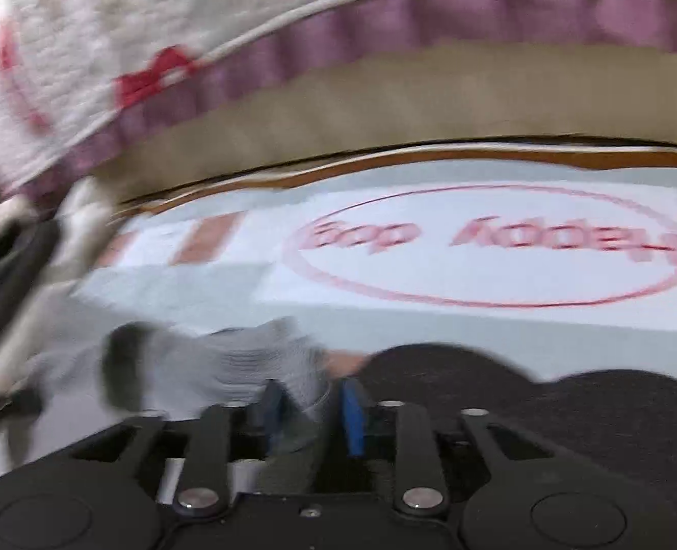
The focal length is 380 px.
Let me know the depth of point (523, 420). (in centimeters) Just the number.
13.8
Give me the range from the camera to point (404, 272). (in centimeters) Just the number.
22.1
Point (591, 350) and point (404, 272): distance? (in centimeters) Just the number.
11.6
Point (195, 229) vs point (591, 350): is the first one farther from the camera?
Yep
delta depth point (147, 213) vs point (494, 15)? (in centimeters) Just the number.
29.6
How far is point (147, 213) to point (224, 195)? (in centimeters) Just the number.
16.4
